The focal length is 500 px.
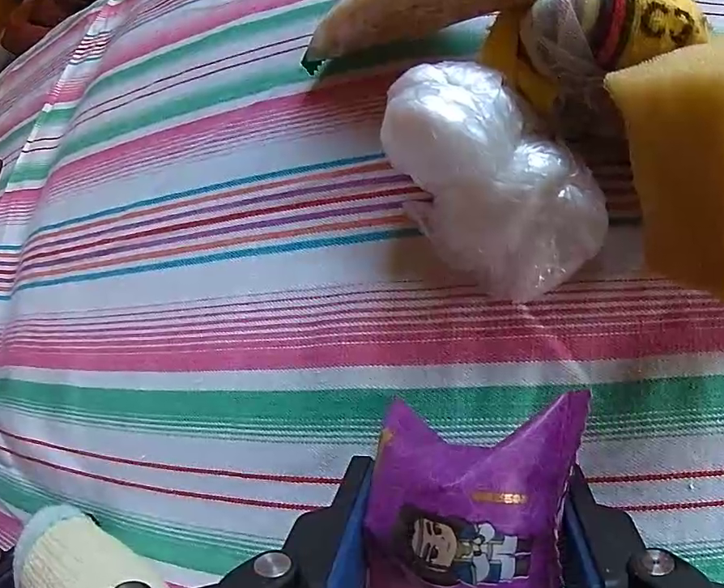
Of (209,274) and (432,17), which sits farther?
(209,274)

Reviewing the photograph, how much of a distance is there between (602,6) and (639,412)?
0.338 ft

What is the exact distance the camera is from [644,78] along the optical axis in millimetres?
85

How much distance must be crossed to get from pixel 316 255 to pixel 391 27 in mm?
82

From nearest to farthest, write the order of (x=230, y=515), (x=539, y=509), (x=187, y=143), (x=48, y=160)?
(x=539, y=509) < (x=230, y=515) < (x=187, y=143) < (x=48, y=160)

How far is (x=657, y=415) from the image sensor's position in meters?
0.104

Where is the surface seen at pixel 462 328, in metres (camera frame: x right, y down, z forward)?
(0.026, 0.009, 0.130)

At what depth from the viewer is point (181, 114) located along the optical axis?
211 millimetres

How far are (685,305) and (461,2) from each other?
0.109 metres

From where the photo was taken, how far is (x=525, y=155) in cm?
11.0

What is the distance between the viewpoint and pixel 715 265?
0.090 meters

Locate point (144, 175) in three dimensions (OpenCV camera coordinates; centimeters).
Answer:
(-9.9, -5.4, 20.5)

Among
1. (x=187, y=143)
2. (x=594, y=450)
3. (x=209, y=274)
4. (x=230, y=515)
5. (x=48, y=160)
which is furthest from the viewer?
(x=48, y=160)

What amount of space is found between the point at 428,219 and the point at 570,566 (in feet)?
0.287

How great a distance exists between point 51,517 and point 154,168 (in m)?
0.145

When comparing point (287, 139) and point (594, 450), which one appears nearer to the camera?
point (594, 450)

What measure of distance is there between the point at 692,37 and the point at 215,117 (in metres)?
0.180

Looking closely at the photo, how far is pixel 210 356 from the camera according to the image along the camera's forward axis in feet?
0.513

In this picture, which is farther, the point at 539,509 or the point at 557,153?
the point at 557,153

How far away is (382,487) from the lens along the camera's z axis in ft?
0.314

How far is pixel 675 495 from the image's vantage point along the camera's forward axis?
95 millimetres

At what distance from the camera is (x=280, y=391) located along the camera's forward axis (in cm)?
14.3

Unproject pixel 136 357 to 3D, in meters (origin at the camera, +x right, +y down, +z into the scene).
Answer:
(-0.084, 0.021, 0.169)
